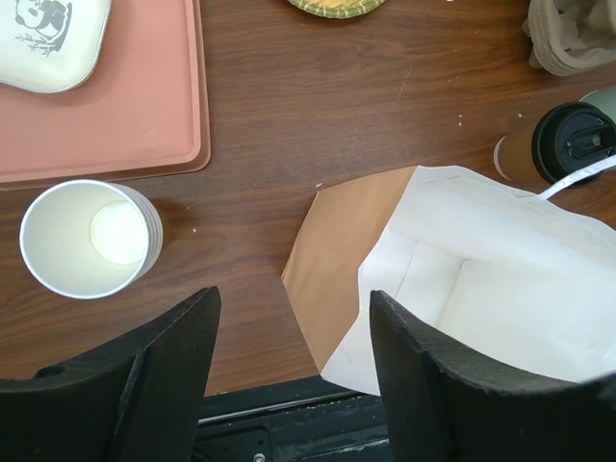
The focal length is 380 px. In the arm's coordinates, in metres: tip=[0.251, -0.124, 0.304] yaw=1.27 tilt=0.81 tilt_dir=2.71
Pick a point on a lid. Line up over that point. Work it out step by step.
Lid: pixel (574, 135)
Going straight down, the gripper lands at: (269, 245)
Error right in the image ≈ 0.300 m
Error up in the image ≈ 0.118 m
Image right, in the arm's axes = (cos(yaw), sin(yaw)) = (cos(1.27), sin(1.27)) = (0.296, 0.955)
Image up, in the arm's axes = (-sin(yaw), cos(yaw)) = (-0.955, 0.296)
Move = error right × image right + error up × image up = 0.300 × (0.296, 0.955) + 0.118 × (-0.955, 0.296) = (-0.024, 0.321) m
Goal = tip + move = (0.251, -0.124) + (-0.024, 0.321) = (0.227, 0.197) m
Distance to move = √((-0.024)² + 0.321²) = 0.322 m
Lined up to begin with (within 0.02 m)? 0.322 ≥ 0.02, so no
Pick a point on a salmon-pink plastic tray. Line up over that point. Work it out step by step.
Salmon-pink plastic tray: pixel (136, 122)
Going straight down, the gripper lands at: (269, 245)
Error right in the image ≈ -0.139 m
Error up in the image ≈ 0.131 m
Image right, in the arm's axes = (cos(yaw), sin(yaw)) = (cos(1.27), sin(1.27)) = (0.296, 0.955)
Image up, in the arm's axes = (-sin(yaw), cos(yaw)) = (-0.955, 0.296)
Move = error right × image right + error up × image up = -0.139 × (0.296, 0.955) + 0.131 × (-0.955, 0.296) = (-0.166, -0.094) m
Goal = tip + move = (0.251, -0.124) + (-0.166, -0.094) = (0.085, -0.218) m
Distance to move = √((-0.166)² + (-0.094)²) = 0.191 m
Lined up to begin with (within 0.02 m)? 0.191 ≥ 0.02, so no
